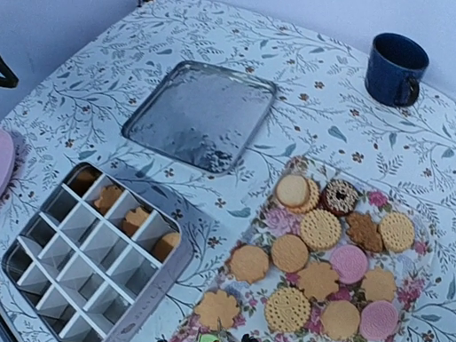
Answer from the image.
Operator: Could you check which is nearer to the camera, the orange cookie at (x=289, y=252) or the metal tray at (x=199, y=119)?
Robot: the orange cookie
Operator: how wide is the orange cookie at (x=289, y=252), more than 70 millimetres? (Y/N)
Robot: N
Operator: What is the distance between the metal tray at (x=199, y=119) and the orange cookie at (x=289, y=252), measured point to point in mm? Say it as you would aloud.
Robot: two hundred twenty-nine millimetres
